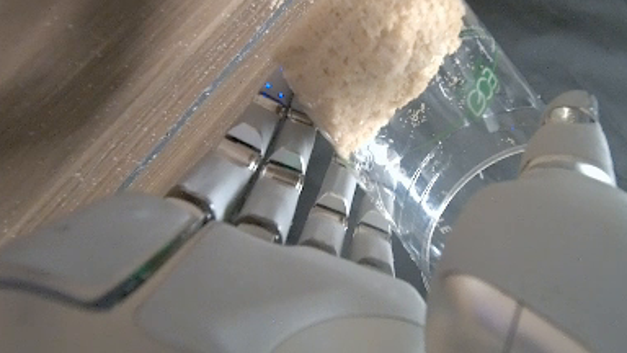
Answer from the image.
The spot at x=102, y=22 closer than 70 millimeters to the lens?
No.

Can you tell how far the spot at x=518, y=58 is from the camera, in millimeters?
646 millimeters.

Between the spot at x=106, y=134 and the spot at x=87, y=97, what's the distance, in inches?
1.6 inches.

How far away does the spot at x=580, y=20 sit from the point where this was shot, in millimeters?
666 millimeters.

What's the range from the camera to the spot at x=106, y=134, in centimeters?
21.0 centimeters.

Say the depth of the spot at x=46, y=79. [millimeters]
142 millimeters.

